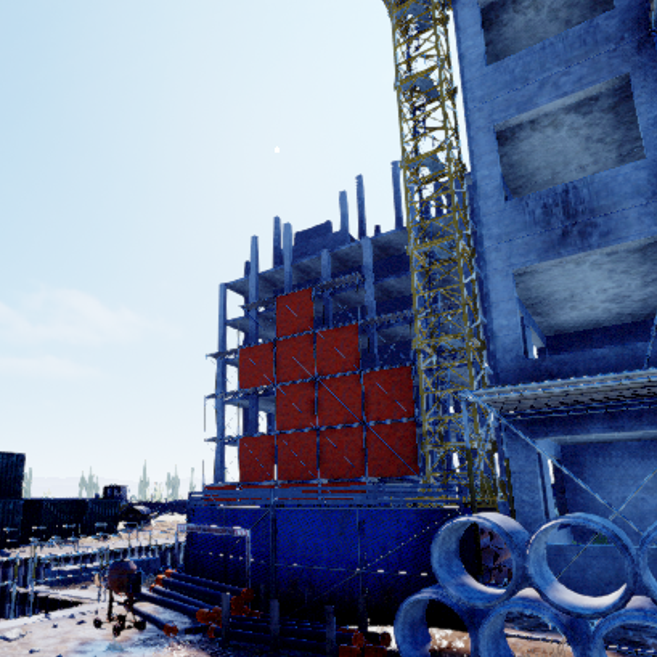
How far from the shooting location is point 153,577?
1582 cm

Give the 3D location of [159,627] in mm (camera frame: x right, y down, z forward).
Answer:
(-3301, 5841, 9246)

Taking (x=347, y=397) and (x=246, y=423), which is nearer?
(x=347, y=397)

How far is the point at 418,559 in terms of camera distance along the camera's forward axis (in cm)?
889

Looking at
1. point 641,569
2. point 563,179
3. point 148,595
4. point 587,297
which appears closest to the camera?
point 641,569

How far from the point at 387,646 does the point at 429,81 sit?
29.7m

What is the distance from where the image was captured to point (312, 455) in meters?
39.2

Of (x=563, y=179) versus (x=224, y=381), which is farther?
(x=224, y=381)

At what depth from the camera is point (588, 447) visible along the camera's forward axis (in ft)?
59.6

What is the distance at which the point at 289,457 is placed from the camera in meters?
40.2

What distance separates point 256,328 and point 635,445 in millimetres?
35298

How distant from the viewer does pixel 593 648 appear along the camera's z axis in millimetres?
6055

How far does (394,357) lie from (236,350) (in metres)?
14.2

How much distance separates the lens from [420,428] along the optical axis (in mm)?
38627

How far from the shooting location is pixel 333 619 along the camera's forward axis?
7530 mm

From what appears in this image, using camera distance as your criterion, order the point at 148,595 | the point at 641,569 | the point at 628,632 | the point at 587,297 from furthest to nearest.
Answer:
1. the point at 587,297
2. the point at 148,595
3. the point at 628,632
4. the point at 641,569

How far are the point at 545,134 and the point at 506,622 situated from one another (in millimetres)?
12560

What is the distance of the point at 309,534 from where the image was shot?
10.0 meters

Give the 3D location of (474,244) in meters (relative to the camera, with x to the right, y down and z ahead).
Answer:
(11.56, -6.50, 43.96)

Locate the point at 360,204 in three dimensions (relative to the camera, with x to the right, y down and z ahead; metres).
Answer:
(3.00, -12.61, 55.77)

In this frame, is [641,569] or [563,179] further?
[563,179]

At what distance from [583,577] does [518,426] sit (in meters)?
3.23

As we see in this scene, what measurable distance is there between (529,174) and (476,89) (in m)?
3.70
